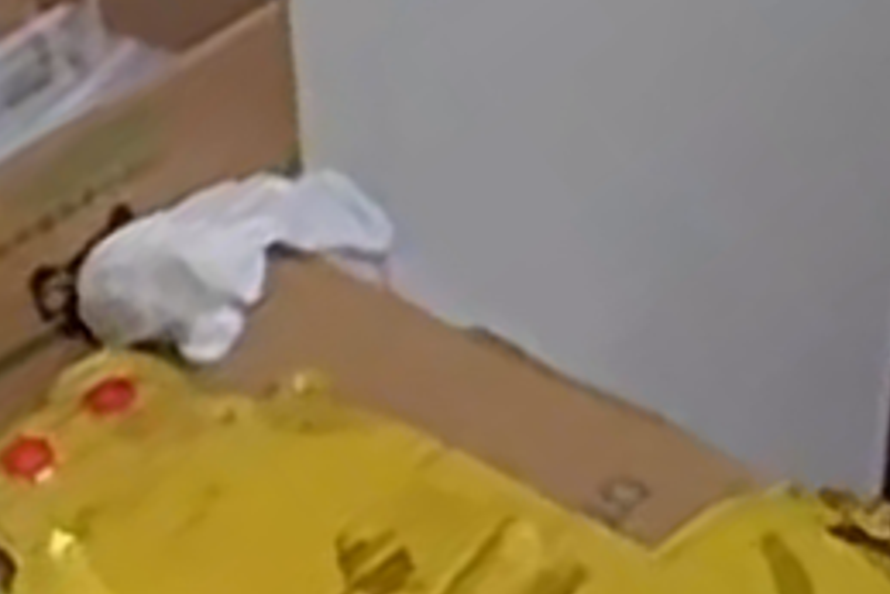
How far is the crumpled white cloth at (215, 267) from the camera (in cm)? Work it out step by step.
Endpoints: (93, 339), (354, 182)
True size ≈ 9.2 cm
Size in the image = √((354 - 93)² + (339 - 182)²) = 305 px
Focal length ≈ 2490 px
Depth = focal length · true size / size in the image = 2490 · 9.2 / 305 = 75.1 cm
